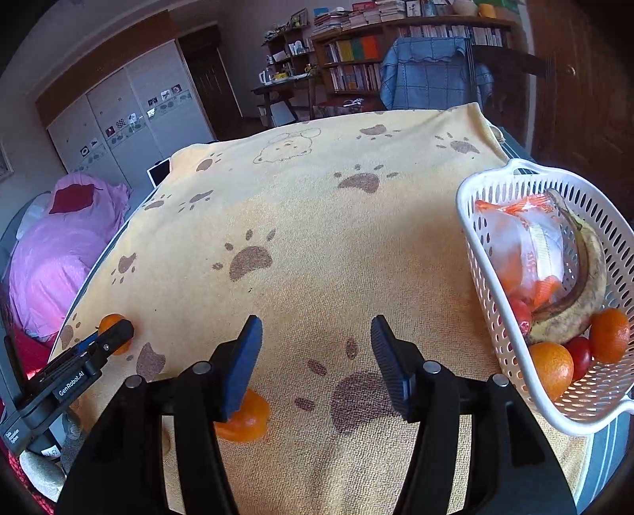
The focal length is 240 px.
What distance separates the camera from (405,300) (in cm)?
16.1

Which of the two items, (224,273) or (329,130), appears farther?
(329,130)

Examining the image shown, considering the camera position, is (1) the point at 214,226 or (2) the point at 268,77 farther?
(2) the point at 268,77

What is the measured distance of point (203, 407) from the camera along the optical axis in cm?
5.7

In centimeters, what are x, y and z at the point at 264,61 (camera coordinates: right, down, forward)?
(-72.0, -288.6, 261.4)

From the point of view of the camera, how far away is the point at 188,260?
250 millimetres

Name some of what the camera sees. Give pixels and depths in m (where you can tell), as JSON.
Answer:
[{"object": "plastic bag", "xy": [527, 238]}, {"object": "white basket", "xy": [472, 238], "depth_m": 0.096}, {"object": "spotted banana", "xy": [583, 285]}]

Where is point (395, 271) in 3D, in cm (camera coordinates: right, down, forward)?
(6.2, 0.9, 17.8)

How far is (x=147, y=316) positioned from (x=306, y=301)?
179 mm

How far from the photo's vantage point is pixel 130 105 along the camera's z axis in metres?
2.198

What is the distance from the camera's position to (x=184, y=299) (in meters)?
0.215

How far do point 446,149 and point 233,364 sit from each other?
32.8 centimetres

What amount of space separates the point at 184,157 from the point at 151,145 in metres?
3.425

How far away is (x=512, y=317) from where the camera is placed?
0.219 ft

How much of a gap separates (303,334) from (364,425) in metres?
0.076

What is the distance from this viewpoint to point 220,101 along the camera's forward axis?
4215mm

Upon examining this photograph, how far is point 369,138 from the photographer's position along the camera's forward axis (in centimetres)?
33.4

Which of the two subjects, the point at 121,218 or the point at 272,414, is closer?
the point at 272,414
